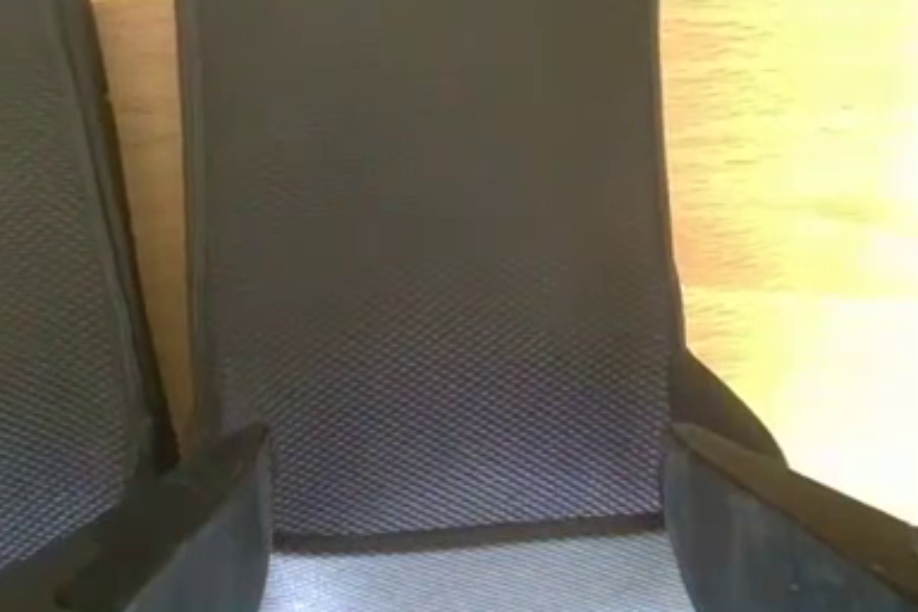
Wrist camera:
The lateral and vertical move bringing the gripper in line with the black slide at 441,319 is 0.1 inches to the left and 0.6 inches up.
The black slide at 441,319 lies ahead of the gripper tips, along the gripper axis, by 0.8 inches.
